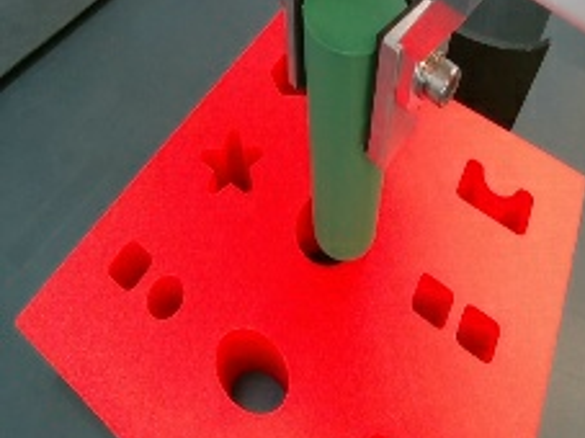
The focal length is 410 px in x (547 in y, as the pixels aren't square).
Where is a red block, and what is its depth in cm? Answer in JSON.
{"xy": [423, 359], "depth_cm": 19.1}
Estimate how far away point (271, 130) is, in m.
0.252
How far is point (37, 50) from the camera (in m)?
0.350
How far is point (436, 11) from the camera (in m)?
0.108
